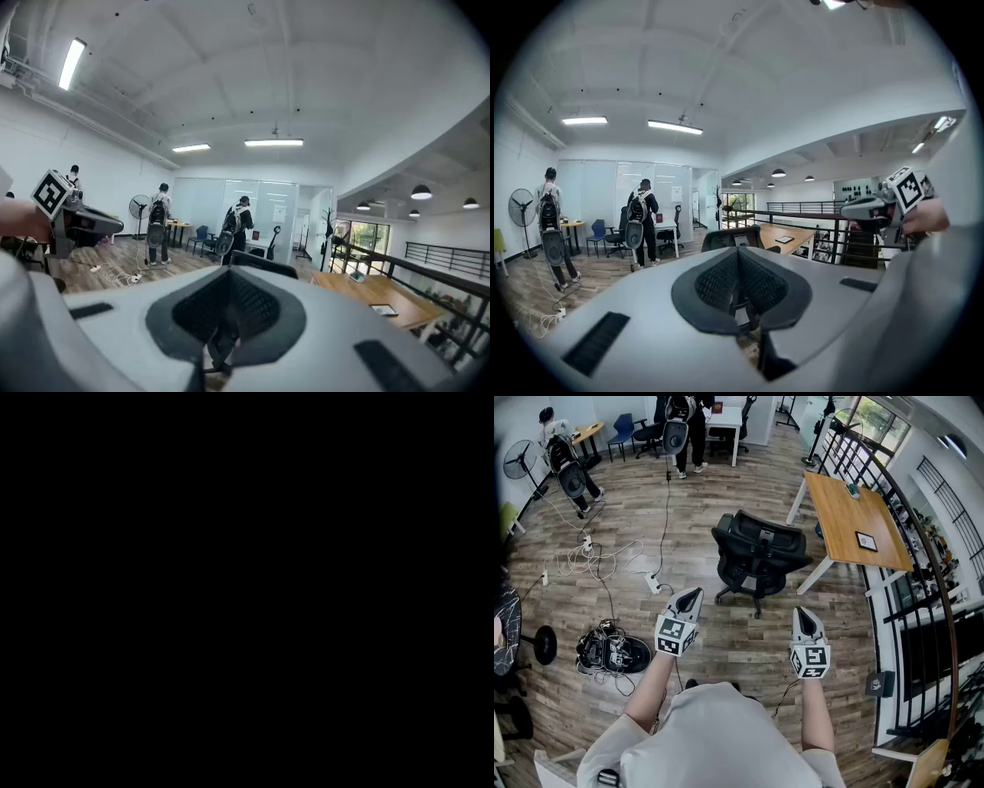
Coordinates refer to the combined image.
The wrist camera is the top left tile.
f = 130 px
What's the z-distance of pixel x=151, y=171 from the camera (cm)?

about 370.5 centimetres

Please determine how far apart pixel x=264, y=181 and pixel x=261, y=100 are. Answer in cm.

about 197.6 centimetres

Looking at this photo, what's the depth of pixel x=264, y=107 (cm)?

about 262.1 centimetres

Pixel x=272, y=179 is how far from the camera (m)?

about 3.609 metres

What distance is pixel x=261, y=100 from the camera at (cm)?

about 244.5 centimetres

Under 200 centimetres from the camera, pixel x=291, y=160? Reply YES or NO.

NO

